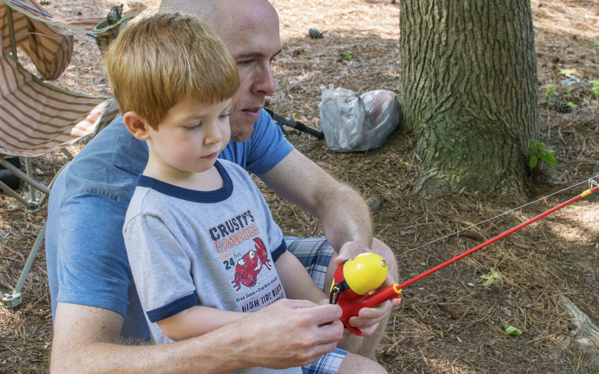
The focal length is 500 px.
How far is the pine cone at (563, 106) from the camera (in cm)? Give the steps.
Opposite edges: (553, 105), (573, 109)
Real size ~ 16.8 cm
Size in the image = sqrt((573 - 553)**2 + (109 - 105)**2) = 20 px
Distance = focal length * real size / size in the image = 500 * 16.8 / 20 = 420.0 cm
